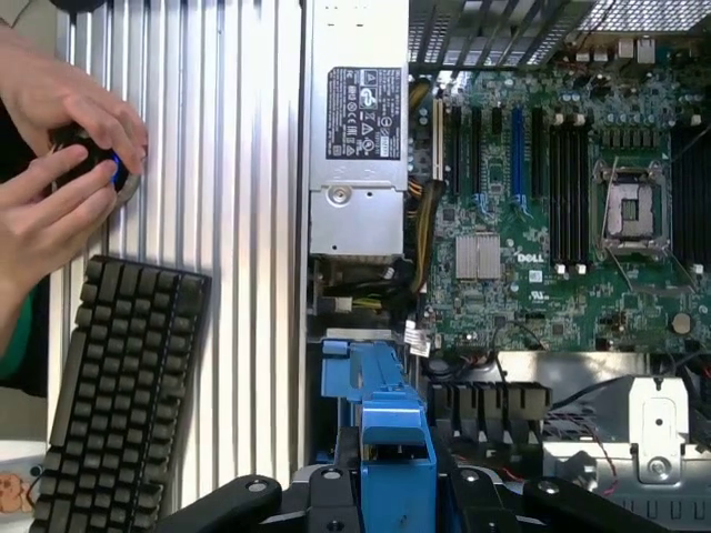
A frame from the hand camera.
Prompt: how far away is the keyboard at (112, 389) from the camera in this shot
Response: 0.420 metres.

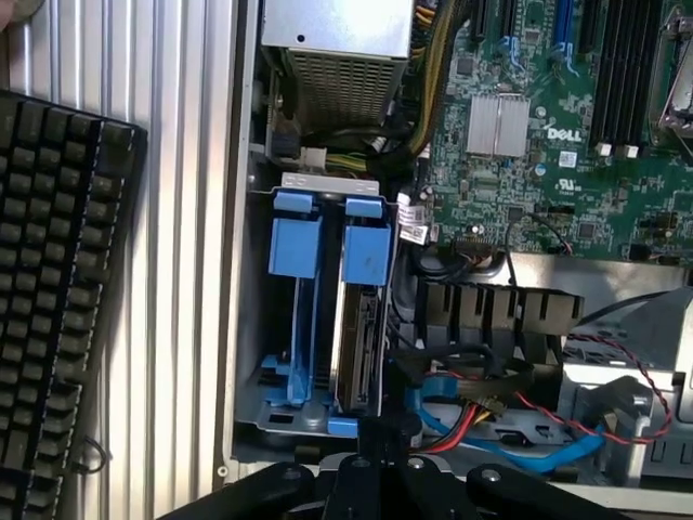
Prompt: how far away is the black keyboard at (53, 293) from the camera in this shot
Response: 0.318 metres.

